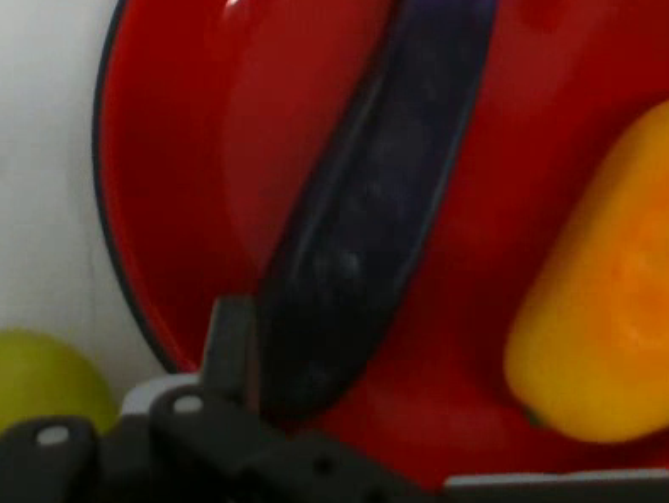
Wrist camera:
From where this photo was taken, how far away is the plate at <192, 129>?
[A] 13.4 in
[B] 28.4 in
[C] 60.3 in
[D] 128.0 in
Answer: A
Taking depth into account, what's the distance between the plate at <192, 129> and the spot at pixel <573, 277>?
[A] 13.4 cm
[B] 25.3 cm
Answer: A
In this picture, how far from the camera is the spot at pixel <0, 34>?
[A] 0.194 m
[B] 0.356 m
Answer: B
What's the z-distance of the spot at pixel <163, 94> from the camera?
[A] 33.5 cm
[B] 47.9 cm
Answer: A
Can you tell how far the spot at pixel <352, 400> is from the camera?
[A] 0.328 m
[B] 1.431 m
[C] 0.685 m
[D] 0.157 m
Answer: A
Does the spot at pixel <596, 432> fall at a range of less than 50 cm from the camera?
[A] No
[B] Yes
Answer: B
